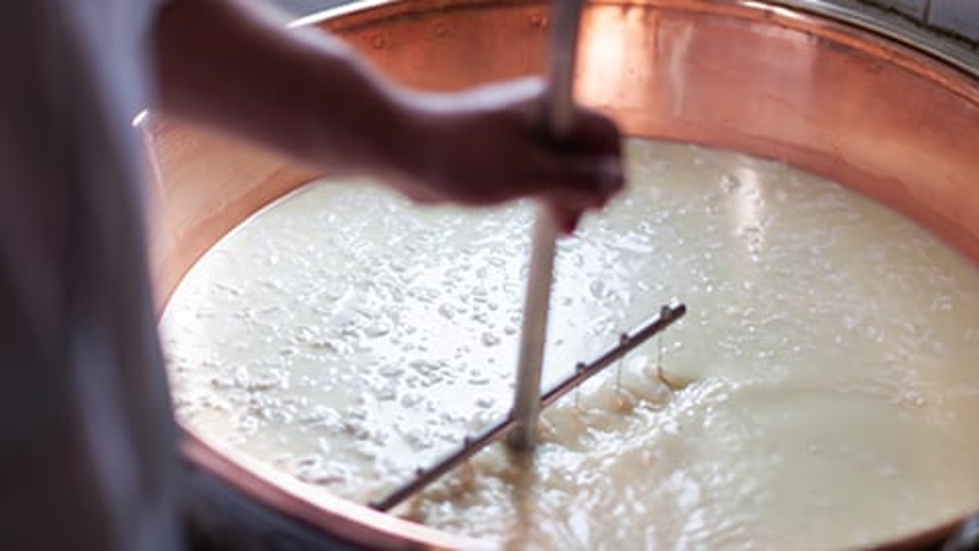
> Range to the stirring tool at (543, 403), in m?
2.13 m.
